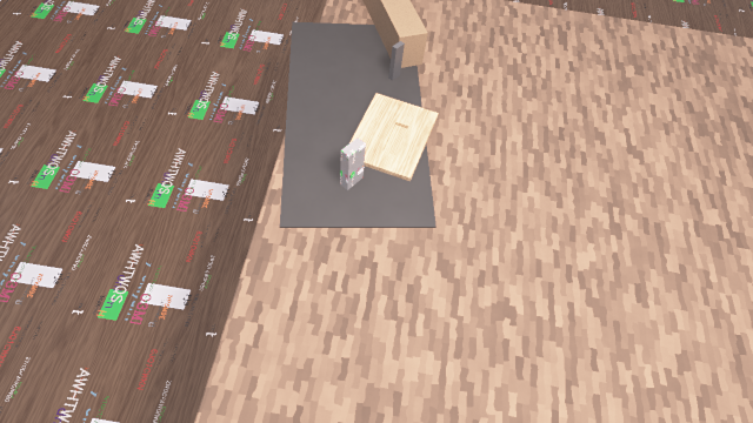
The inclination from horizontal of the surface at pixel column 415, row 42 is 90°.
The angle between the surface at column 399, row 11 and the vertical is 90°.
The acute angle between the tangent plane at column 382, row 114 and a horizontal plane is 0°.
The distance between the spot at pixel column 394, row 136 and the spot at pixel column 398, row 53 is 14 cm.
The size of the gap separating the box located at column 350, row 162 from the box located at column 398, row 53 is 21 cm.
